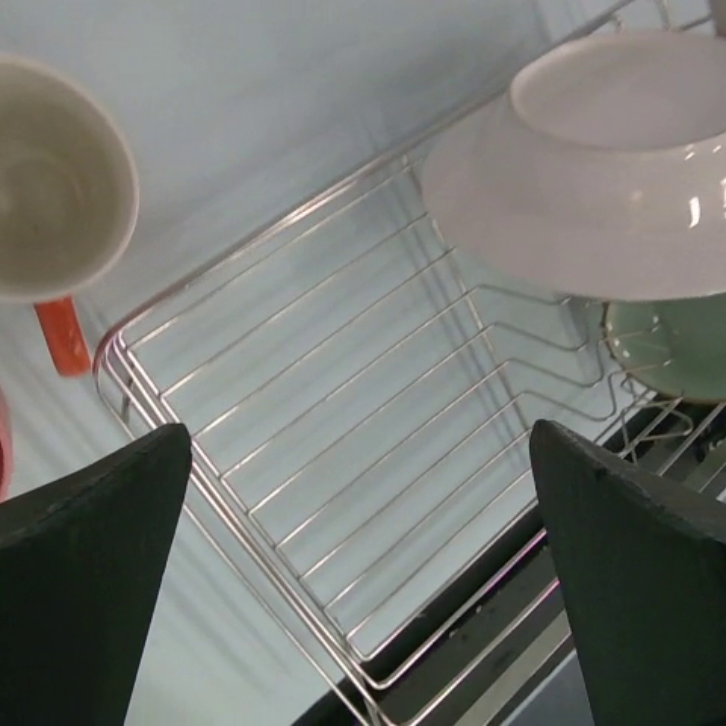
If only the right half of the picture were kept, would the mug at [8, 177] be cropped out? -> yes
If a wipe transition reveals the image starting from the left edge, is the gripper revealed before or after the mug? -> after
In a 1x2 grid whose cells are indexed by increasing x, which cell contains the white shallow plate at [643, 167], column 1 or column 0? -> column 1
